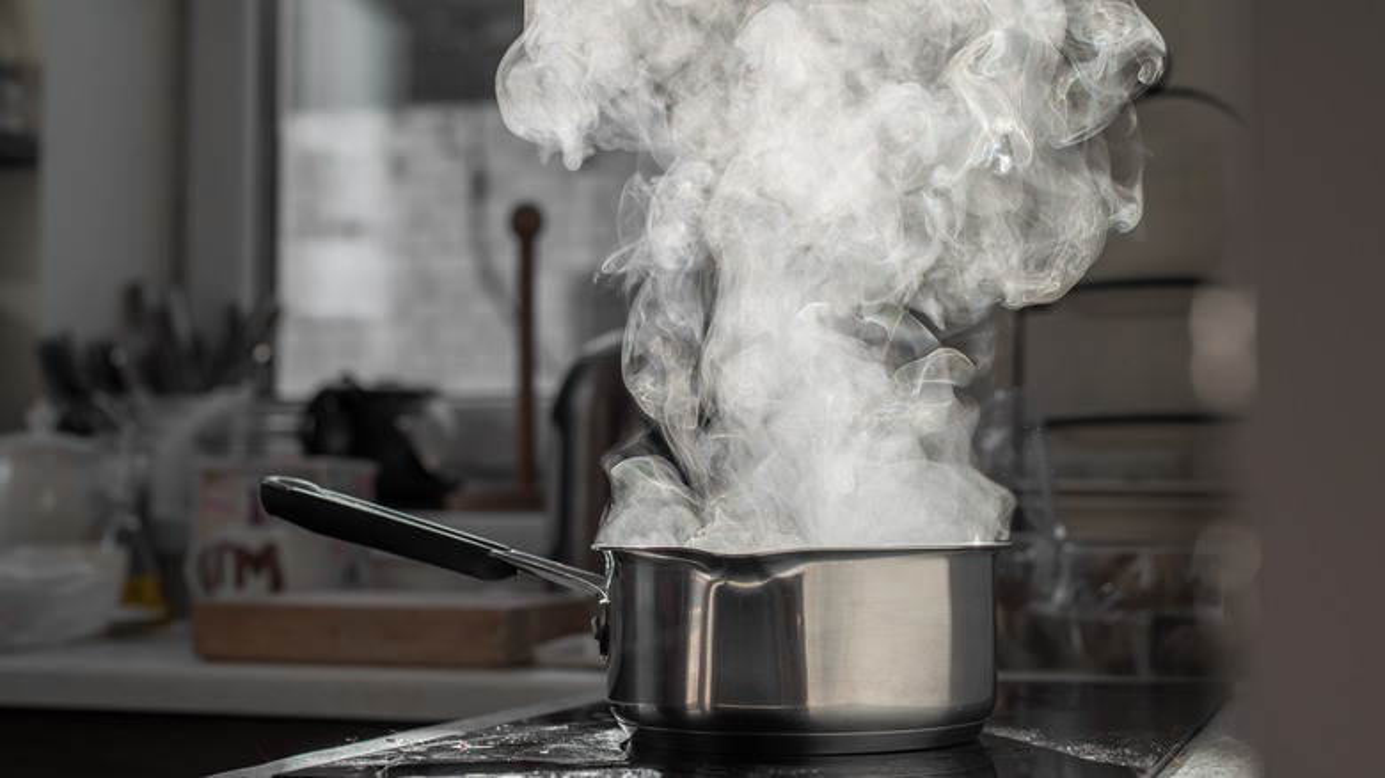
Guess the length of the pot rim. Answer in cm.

Maybe 17.2 cm.

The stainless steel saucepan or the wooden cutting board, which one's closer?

Should be the stainless steel saucepan.

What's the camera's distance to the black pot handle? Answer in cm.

Somewhere near 109.7 cm.

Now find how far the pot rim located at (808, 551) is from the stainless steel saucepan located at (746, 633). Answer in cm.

I get 4.3 cm.

